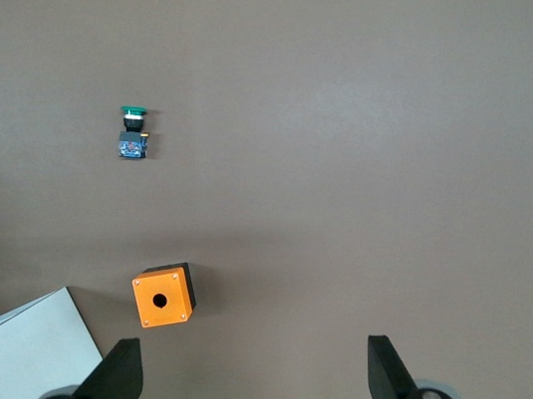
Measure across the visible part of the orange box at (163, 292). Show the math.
Actual size: about 8.9 cm
Opposite edges: (159, 266), (169, 323)
Size in pixels = sqrt((169 - 159)^2 + (323 - 266)^2) = 58 px
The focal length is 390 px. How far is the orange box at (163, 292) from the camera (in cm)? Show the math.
Depth = focal length * actual size / size in pixels = 390 * 8.9 / 58 = 59.8 cm
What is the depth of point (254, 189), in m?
0.625
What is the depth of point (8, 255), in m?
0.641
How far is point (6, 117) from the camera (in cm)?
61.6
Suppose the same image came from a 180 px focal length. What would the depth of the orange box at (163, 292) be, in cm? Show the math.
Depth = focal length * actual size / size in pixels = 180 * 8.9 / 58 = 27.6 cm
